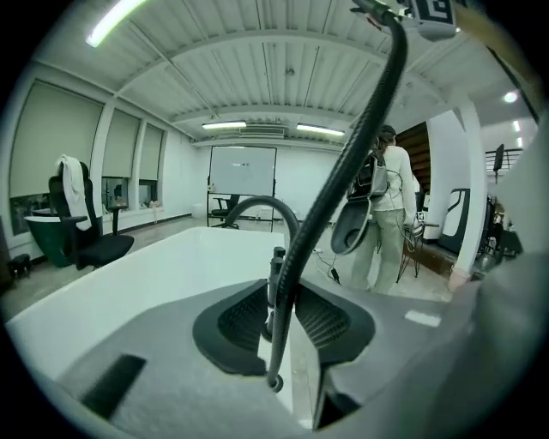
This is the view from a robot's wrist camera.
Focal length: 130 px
<question>Tell me how far into the scene the faucet @ (265, 200) sits, measured from the camera. [m]</question>
<answer>Around 0.29m</answer>
<question>Along the viewing direction, how far away is point (274, 229), in m?</question>
<answer>Around 3.42m</answer>
<question>Please tell me the depth of the hose @ (344, 164) as seen from the camera. [m]</question>
<answer>Around 0.08m</answer>
<question>From the camera, how far is point (174, 186), in m?</question>
<answer>Around 3.20m</answer>
<question>Identify the one closer to the camera: point (177, 171) or point (232, 183).</question>
<answer>Point (232, 183)</answer>
<question>Based on this photo, what's the distance between the hose @ (344, 164) and the faucet @ (265, 200), in m?</question>
<answer>Around 0.22m</answer>
